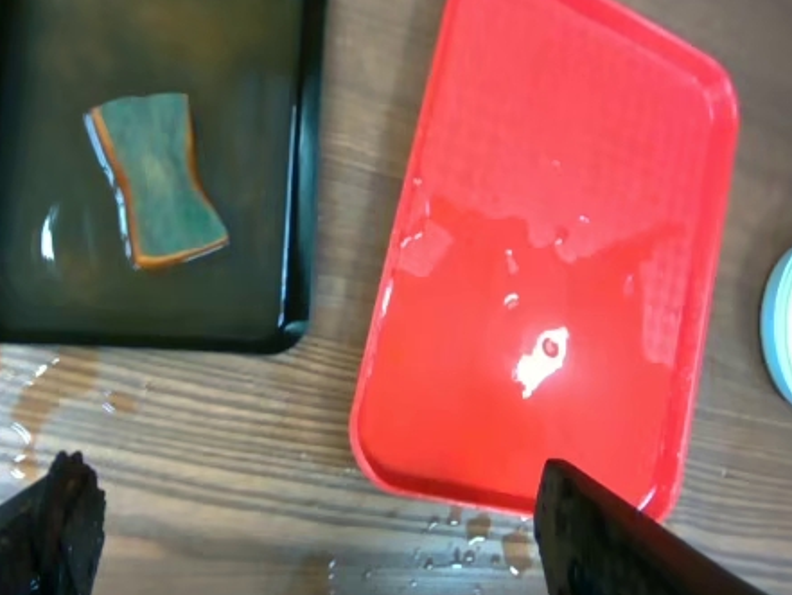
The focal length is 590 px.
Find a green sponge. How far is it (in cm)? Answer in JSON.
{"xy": [140, 130], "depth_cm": 32.2}
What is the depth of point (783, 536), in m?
0.522
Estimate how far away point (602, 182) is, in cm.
46.5
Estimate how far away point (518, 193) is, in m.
0.438
